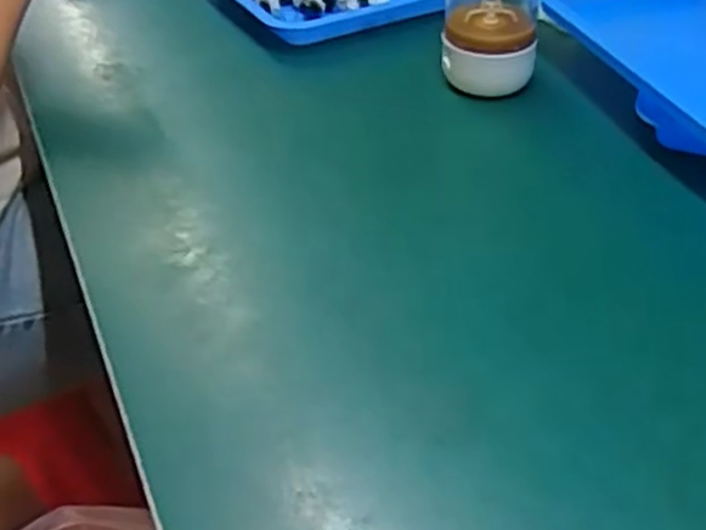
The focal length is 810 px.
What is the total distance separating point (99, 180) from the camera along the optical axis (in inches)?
25.63

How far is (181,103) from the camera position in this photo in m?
0.725

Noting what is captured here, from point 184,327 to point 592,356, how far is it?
0.779 ft

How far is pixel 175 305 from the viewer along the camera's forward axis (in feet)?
1.684

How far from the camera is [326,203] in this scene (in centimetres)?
58.8

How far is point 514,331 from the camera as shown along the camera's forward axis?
0.459 meters

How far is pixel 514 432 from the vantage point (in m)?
0.414

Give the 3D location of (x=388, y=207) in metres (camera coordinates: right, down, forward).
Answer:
(0.027, -0.042, 0.572)

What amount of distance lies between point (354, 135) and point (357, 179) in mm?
64

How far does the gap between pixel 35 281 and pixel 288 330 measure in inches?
13.30

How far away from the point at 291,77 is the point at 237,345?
1.134 feet

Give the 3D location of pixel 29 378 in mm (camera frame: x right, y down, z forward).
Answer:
(-267, 94, 743)

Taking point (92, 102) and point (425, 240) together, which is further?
point (92, 102)

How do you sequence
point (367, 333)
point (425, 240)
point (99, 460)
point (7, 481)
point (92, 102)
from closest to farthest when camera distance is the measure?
point (367, 333) → point (425, 240) → point (92, 102) → point (99, 460) → point (7, 481)

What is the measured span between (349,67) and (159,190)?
23.7 centimetres

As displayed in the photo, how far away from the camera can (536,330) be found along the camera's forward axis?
17.96 inches

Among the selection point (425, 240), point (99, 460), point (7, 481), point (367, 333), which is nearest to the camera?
point (367, 333)

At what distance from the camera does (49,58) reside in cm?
80.7

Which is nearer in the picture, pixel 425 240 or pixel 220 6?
pixel 425 240

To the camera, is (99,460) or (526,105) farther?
(99,460)

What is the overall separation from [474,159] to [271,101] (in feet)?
0.678

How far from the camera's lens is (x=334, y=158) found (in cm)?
63.4

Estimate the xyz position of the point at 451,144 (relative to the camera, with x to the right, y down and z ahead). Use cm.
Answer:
(7.9, -9.6, 62.7)
